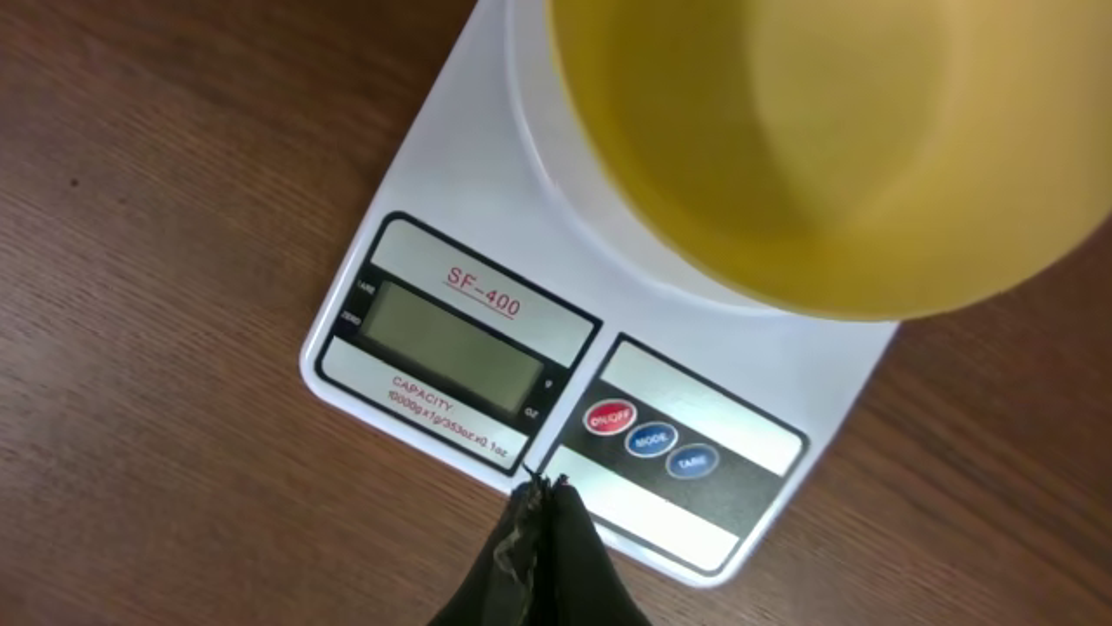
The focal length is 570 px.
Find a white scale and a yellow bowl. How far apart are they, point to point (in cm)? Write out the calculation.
White scale: pixel (454, 193), depth ~ 15.7 cm
Yellow bowl: pixel (817, 139), depth ~ 14.3 cm
Offset in the image plane ~ 9.5 cm
Depth offset = 15.7 - 14.3 = 1.4 cm
Straight-line distance = sqrt(offset in the image plane**2 + depth offset**2) = sqrt(9.5**2 + 1.4**2) = 9.6 cm
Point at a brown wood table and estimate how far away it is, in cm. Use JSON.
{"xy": [158, 209], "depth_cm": 17.5}
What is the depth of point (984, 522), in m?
0.198
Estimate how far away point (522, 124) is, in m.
0.146
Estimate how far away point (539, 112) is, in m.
0.143
